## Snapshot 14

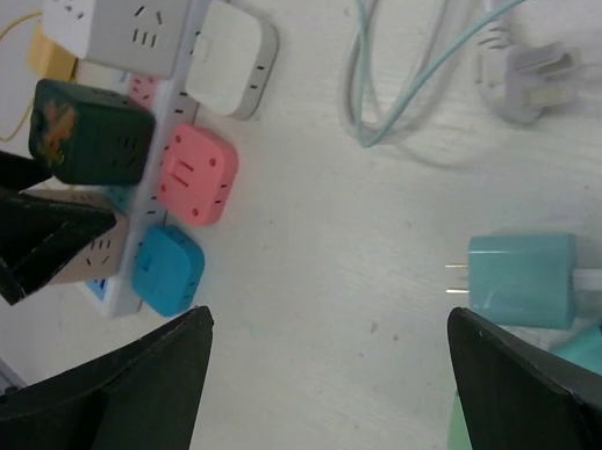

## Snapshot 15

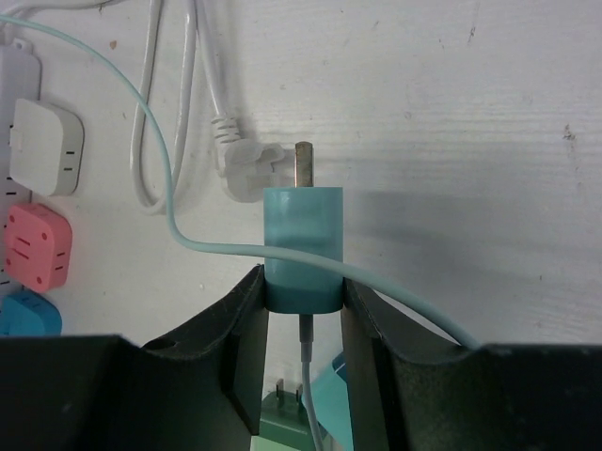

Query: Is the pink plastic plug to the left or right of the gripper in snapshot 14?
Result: left
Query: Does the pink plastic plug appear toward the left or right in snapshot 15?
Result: left
